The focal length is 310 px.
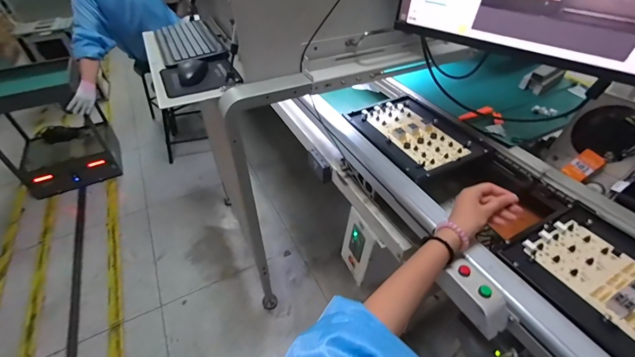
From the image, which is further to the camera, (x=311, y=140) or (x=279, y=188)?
(x=279, y=188)

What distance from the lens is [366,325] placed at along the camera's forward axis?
33.1cm

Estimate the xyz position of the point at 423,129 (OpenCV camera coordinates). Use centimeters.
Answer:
(27.0, -12.5, 78.5)

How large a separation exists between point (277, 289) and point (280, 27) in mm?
1030

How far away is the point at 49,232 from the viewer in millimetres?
1570

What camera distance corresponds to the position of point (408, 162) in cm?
69.7

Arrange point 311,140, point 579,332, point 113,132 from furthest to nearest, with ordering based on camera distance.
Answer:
1. point 113,132
2. point 311,140
3. point 579,332

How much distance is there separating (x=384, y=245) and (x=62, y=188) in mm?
1928

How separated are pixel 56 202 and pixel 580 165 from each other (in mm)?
2281

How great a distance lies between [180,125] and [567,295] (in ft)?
7.557

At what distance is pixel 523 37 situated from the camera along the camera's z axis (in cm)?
55.5

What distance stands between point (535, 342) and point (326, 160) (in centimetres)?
59.8

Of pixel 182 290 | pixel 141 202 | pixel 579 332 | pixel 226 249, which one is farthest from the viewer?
pixel 141 202

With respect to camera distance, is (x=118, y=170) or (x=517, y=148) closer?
(x=517, y=148)

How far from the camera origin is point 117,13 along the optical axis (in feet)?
5.190

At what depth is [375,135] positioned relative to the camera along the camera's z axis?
0.783 metres

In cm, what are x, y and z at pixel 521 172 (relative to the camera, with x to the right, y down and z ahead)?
(45.3, -1.2, 68.6)

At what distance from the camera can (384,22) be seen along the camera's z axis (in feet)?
2.373

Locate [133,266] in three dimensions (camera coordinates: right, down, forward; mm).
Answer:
(-843, 405, 1420)

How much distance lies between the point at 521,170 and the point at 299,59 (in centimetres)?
55.7

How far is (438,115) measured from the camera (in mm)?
832

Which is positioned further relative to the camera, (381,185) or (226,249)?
(226,249)

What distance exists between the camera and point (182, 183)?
1849 mm
